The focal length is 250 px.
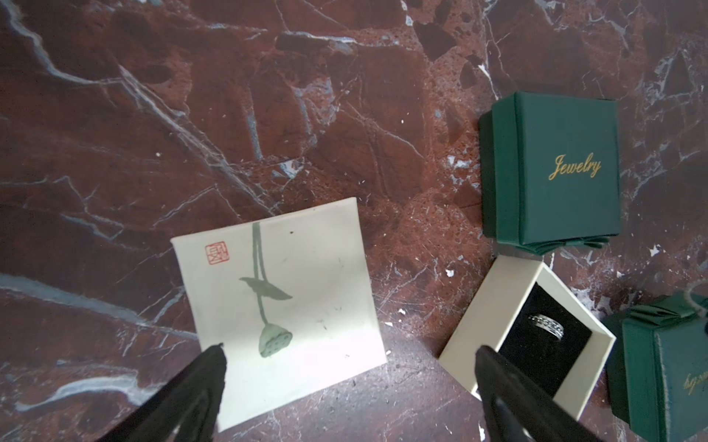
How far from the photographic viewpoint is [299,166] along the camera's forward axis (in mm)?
146

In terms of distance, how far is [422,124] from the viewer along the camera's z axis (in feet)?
0.55

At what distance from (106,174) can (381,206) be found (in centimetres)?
14.5

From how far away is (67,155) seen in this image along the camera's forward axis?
0.12 meters

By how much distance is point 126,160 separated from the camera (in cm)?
12.4

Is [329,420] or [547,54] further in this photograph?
[547,54]

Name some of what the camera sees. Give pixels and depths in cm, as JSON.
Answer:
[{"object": "lid", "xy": [283, 306], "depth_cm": 12.3}]

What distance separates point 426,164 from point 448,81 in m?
0.06

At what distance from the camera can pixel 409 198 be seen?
164mm

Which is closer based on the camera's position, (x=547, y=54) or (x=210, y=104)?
(x=210, y=104)

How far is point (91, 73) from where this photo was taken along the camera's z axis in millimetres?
120

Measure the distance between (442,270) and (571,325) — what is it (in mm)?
95

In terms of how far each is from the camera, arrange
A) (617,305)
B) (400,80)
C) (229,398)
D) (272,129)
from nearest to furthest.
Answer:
(229,398), (272,129), (400,80), (617,305)

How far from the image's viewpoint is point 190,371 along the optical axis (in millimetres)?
79

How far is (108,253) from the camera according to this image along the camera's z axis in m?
0.12

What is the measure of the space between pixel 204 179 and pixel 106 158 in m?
0.04

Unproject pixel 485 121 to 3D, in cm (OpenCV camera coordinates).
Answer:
(9.0, -6.3, 16.8)

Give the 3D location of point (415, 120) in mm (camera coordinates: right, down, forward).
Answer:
(41, -62, 165)
